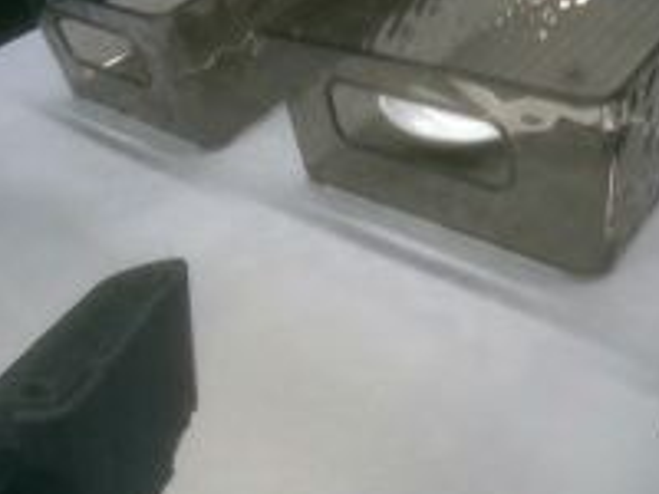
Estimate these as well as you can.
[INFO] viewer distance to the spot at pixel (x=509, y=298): 26.0 centimeters.
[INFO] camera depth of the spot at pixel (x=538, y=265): 26.9 centimeters.
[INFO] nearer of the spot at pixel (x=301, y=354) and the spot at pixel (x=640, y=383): The spot at pixel (x=640, y=383).
